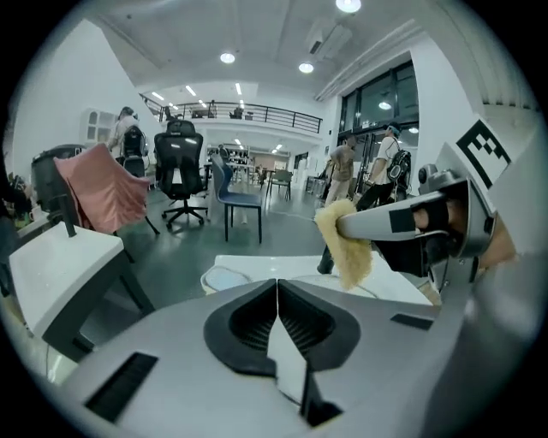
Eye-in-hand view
**Is the desk at column 282, row 267 at less than 0.8 m from the camera?**
yes

**0.2 m — is pixel column 354, row 225 closer than that to the camera?**
yes

